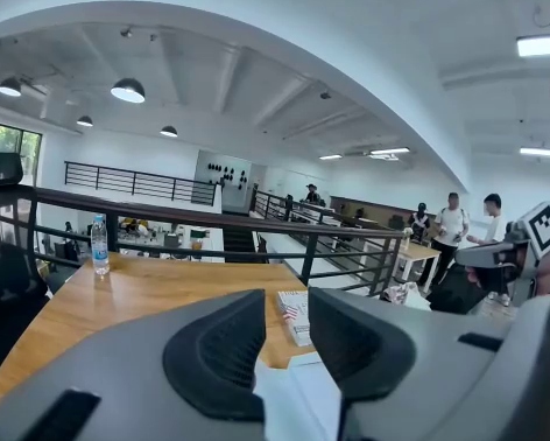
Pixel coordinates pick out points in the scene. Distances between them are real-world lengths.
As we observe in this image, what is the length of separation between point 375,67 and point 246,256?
193.1cm

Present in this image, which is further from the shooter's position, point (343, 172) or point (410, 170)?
point (343, 172)

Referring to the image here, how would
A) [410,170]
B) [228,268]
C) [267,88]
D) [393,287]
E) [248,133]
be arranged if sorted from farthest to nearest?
[248,133] → [410,170] → [267,88] → [393,287] → [228,268]

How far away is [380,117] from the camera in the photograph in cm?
143.9

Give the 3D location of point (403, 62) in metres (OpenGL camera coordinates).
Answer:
(1.462, 1.799, -1.250)

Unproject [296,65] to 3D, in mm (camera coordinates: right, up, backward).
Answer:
(146, 1142, -1019)

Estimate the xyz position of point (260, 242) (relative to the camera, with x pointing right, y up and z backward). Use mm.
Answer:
(-462, -682, -5524)

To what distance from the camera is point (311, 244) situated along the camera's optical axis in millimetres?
1279

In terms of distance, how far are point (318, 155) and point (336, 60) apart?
6.551m

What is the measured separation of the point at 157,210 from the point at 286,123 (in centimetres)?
569.1

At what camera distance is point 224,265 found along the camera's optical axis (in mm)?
894

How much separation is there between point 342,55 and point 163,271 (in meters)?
1.782

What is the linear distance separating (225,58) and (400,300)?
186.05 inches

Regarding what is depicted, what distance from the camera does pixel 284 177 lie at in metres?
7.026

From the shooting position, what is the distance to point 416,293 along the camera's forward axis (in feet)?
3.959

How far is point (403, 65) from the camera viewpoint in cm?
126.0

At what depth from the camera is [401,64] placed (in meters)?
1.240

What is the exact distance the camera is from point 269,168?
6810mm

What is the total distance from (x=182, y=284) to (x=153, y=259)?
0.246 m

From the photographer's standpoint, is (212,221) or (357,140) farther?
(357,140)

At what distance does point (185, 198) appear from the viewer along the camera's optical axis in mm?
5944

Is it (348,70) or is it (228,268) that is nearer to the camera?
(228,268)

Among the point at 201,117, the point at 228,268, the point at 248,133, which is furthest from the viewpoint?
the point at 248,133
